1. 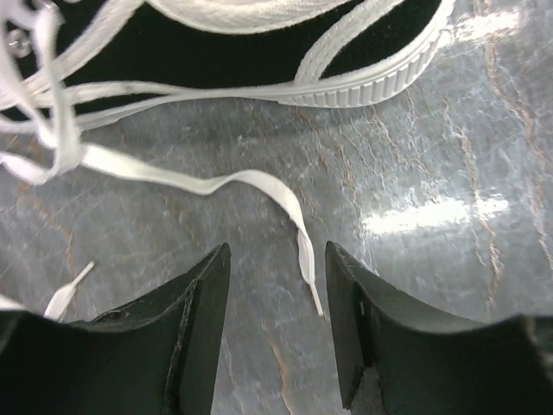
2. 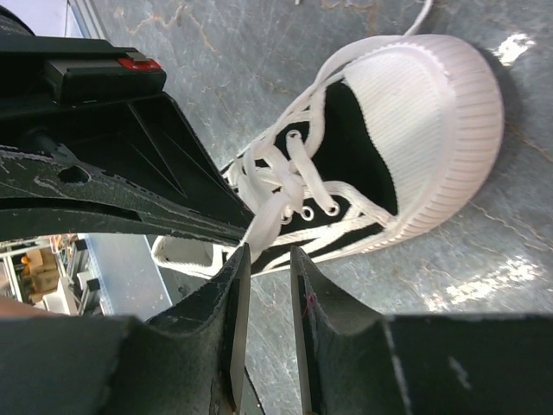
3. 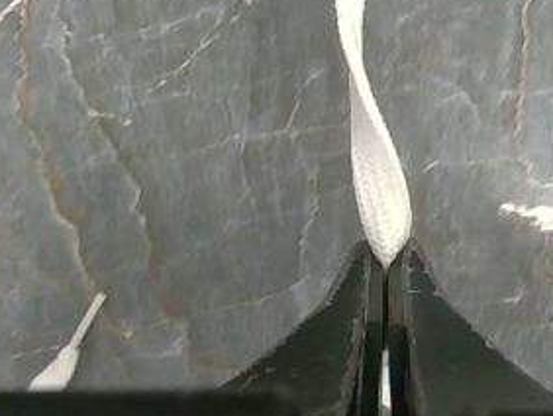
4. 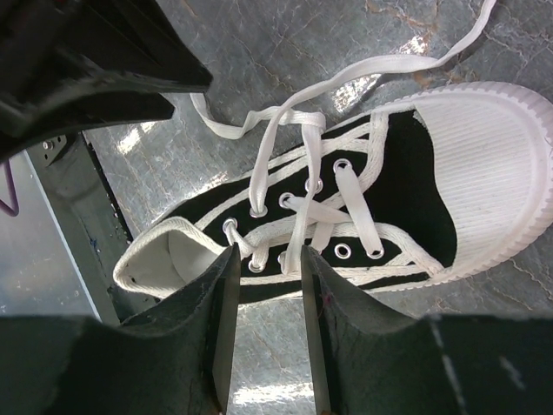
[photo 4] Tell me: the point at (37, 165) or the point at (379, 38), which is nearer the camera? The point at (379, 38)
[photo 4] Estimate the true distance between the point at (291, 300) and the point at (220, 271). 15.3 cm
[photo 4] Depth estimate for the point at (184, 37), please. 25.6 cm
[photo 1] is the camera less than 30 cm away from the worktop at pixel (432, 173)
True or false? True
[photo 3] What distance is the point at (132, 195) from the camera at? 22.4 cm
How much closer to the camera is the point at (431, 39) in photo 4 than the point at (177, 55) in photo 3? 4.1 cm
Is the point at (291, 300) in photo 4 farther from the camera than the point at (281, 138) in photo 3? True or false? True
